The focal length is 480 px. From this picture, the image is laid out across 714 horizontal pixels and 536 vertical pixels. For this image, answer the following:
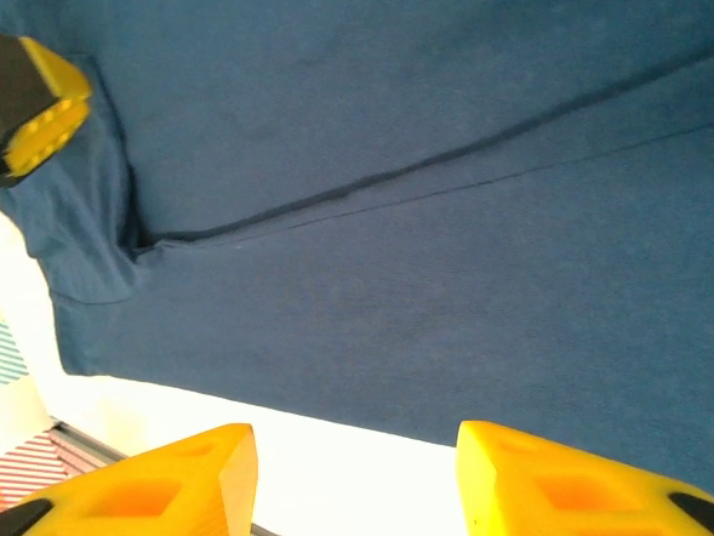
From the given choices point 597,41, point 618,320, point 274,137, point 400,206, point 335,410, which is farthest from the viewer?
point 335,410

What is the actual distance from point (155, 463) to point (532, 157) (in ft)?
0.445

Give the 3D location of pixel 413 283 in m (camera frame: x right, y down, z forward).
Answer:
(0.024, 0.006, 0.198)

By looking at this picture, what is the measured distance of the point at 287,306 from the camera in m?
0.251

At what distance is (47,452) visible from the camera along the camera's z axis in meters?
0.681

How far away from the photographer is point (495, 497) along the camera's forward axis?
0.070 metres

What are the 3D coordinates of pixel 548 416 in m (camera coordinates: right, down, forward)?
(0.074, 0.057, 0.184)

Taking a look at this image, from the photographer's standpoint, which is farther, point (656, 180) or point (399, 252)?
point (399, 252)

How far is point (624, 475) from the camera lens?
0.223ft

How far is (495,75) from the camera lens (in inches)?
5.93

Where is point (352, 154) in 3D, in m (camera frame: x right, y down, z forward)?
(-0.002, -0.046, 0.193)

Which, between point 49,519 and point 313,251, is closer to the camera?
point 49,519

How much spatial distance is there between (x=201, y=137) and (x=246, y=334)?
0.115 m

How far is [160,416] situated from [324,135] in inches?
12.60

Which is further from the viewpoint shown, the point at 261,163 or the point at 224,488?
the point at 261,163

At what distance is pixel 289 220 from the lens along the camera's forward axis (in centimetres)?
22.7

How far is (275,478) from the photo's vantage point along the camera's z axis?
0.327 m

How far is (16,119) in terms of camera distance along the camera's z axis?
0.231 metres

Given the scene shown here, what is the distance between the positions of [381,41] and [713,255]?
0.407ft

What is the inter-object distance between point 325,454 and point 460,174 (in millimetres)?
190

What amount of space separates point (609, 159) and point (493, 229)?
43mm

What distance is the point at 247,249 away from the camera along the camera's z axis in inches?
10.01

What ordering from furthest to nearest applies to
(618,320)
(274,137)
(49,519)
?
(274,137), (618,320), (49,519)
